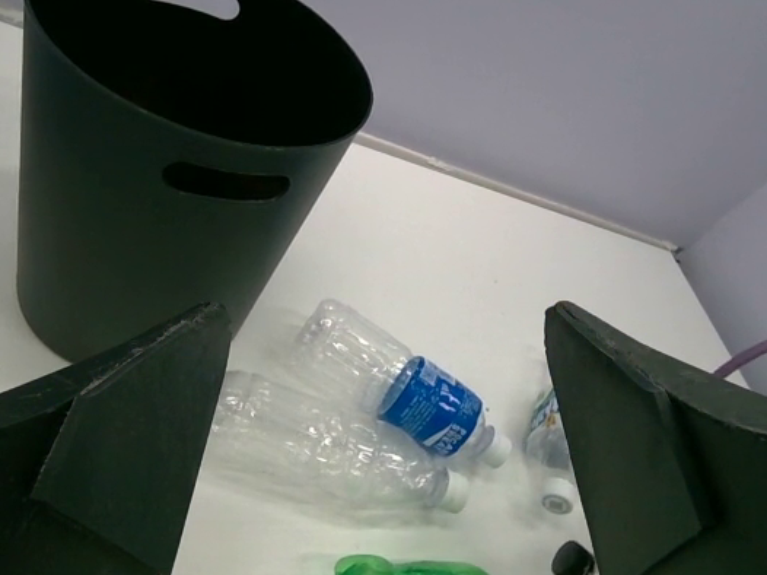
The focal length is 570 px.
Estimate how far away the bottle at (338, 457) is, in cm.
41.6
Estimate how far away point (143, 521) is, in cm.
10.1
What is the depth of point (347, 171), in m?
0.72
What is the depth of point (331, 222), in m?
0.65
